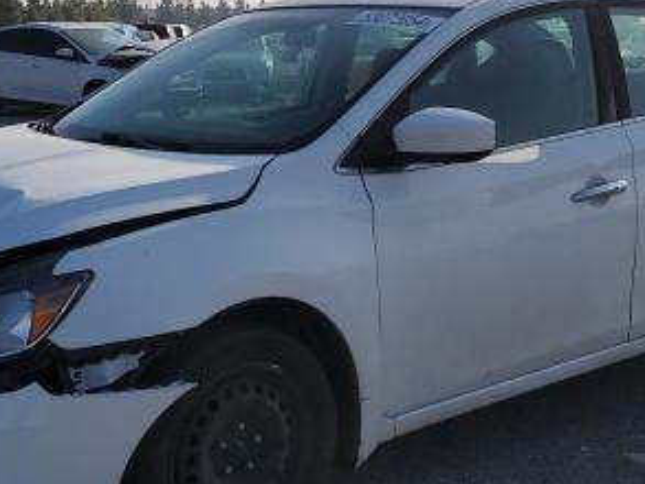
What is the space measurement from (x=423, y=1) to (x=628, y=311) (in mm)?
1324

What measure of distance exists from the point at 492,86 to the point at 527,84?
0.17 meters

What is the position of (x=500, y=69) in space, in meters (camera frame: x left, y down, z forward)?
(-0.60, -0.58, 4.16)

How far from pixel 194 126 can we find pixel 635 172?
5.11ft

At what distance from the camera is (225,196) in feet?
11.1

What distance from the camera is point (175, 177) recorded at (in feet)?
11.3

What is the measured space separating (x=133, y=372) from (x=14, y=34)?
19163mm

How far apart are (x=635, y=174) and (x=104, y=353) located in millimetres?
2147

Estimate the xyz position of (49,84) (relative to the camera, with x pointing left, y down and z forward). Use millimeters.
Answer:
(4652, -2682, 20774)

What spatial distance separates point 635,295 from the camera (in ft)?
14.4

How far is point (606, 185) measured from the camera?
13.8 ft

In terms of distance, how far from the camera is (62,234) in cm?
312

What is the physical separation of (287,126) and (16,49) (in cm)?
1826

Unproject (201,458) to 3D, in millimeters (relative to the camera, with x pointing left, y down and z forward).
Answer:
(330, 590, 3309)

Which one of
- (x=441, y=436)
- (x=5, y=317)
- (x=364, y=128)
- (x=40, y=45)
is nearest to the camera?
(x=5, y=317)

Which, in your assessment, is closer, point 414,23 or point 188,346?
point 188,346

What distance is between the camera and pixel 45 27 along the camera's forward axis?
21.2 m

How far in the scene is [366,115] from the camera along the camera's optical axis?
147 inches

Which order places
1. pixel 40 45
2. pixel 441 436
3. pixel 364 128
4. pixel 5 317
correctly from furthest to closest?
pixel 40 45, pixel 441 436, pixel 364 128, pixel 5 317

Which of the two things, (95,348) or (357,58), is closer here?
(95,348)

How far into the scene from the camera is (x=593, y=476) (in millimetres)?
4154

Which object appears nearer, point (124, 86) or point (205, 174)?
point (205, 174)

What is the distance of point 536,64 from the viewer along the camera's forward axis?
427 centimetres
